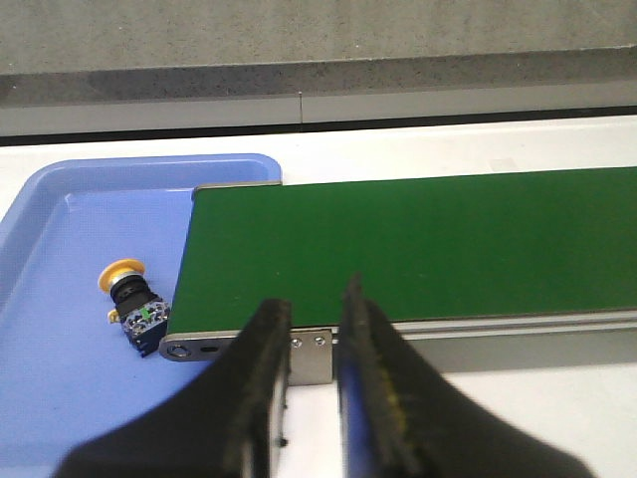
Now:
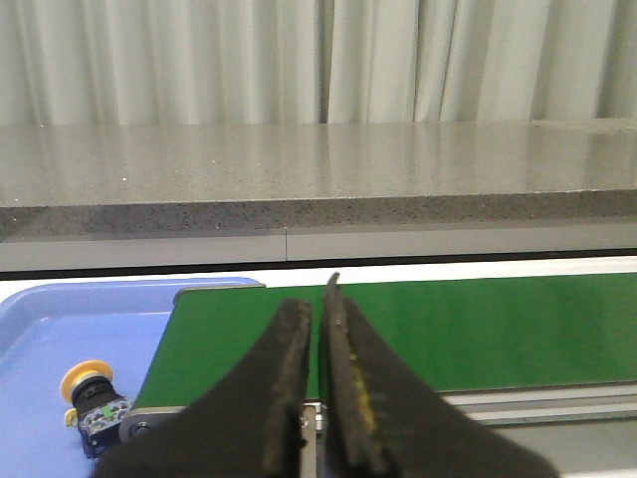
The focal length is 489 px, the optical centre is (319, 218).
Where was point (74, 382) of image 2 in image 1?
[111, 279]
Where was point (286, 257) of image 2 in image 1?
[301, 119]
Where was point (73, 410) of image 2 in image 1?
[114, 311]
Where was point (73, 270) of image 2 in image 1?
[85, 134]
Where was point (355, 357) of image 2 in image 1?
on the gripper
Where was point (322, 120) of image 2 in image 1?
out of view
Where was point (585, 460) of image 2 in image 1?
[571, 357]
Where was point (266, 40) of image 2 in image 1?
out of view
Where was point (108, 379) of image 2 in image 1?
[143, 277]
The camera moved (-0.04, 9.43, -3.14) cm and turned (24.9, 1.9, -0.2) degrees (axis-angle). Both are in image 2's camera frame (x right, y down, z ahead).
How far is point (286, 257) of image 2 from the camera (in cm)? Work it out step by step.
In image 1: (301, 119)
Lens distortion: small
Without the rotation = (301, 119) rotated by (-24.9, -1.9, 0.2) degrees = (284, 335)
Disparity in y = 335 - 257 = 78 px
Pixels from centre = 335 - 218 = 117 px
Depth = (focal length * move down - pixels from centre * move ahead) / disparity = (489 * 9.43 - 117 * (-3.14)) / 78 = (4611.27 - (-367.38)) / 78 = 4978.65 / 78 = 63.8 cm
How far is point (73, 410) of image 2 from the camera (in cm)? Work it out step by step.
In image 1: (114, 311)
Lens distortion: small
Without the rotation = (114, 311) rotated by (-24.9, -1.9, 0.2) degrees = (48, 572)
Disparity in y = 572 - 410 = 162 px
Pixels from centre = 572 - 218 = 354 px
Depth = (focal length * move down - pixels from centre * move ahead) / disparity = (489 * 9.43 - 354 * (-3.14)) / 162 = (4611.27 - (-1111.56)) / 162 = 5722.83 / 162 = 35.3 cm
